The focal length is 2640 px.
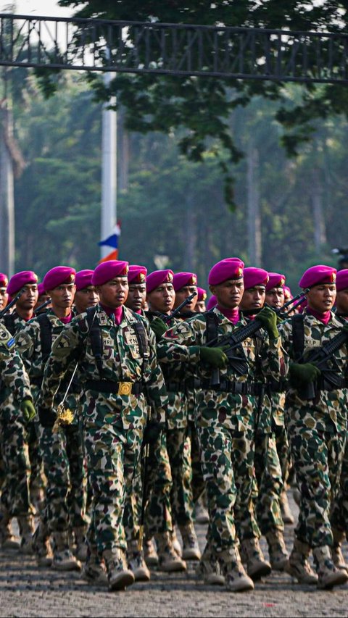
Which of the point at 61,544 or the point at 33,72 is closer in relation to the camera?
the point at 61,544

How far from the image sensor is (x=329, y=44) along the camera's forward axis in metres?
26.6

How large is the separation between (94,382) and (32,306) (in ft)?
15.7

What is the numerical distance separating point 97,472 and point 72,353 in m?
0.88

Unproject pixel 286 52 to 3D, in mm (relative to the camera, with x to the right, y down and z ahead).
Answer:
(1197, -2743, 28192)

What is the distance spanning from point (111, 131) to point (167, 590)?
137 ft

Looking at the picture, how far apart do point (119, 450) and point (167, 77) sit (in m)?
16.8

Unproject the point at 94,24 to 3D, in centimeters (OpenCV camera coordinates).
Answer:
(-77, -277, 2570)

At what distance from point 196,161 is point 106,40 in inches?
391

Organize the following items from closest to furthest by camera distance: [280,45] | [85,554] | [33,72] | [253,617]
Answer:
[253,617], [85,554], [280,45], [33,72]

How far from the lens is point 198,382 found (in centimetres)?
1943

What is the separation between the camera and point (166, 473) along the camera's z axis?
18405mm

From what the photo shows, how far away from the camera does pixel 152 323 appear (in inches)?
746

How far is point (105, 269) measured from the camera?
17.3 m

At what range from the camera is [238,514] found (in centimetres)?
1735

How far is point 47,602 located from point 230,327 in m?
2.54

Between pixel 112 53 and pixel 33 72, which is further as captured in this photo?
pixel 33 72

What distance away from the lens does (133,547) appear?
17407 mm

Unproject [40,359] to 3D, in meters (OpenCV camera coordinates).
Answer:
(-1.01, 0.38, 19.93)

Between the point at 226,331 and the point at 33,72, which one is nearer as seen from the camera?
the point at 226,331

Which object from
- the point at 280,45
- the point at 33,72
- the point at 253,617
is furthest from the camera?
the point at 33,72

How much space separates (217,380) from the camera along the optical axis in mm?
17161

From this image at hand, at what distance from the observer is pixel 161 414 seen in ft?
56.3
